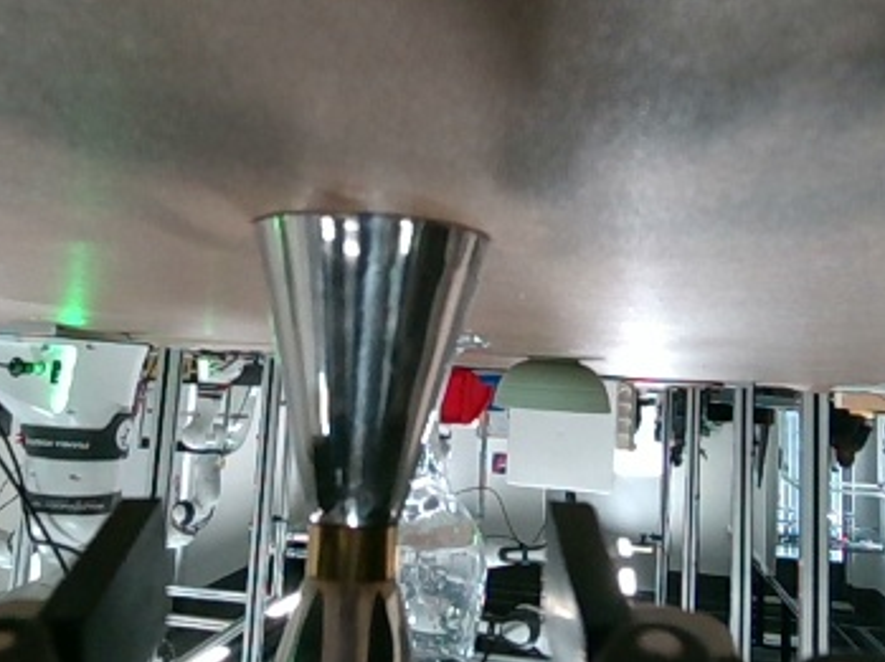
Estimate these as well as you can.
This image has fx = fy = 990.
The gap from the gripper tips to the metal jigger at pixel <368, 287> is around 5.2 cm.
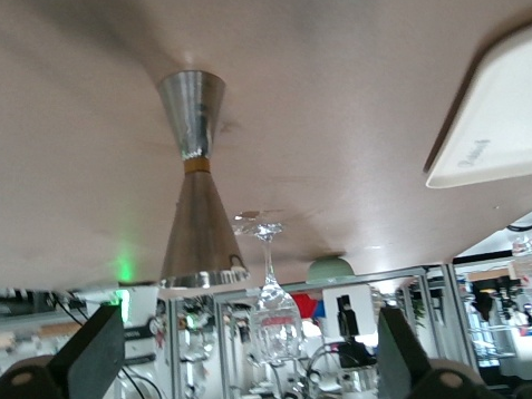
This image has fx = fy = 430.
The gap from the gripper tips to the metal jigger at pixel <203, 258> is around 5.3 cm.
